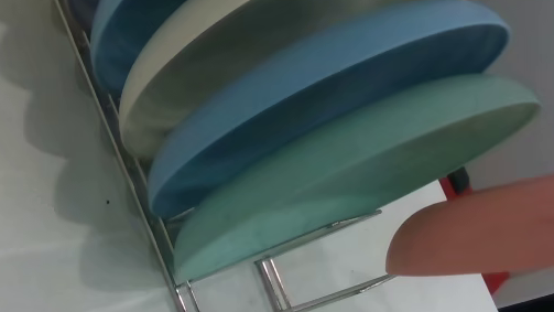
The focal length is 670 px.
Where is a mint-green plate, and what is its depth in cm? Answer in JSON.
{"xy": [387, 148], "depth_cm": 24.8}
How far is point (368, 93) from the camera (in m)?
0.28
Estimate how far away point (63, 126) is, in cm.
34.9
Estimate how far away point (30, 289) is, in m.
0.30
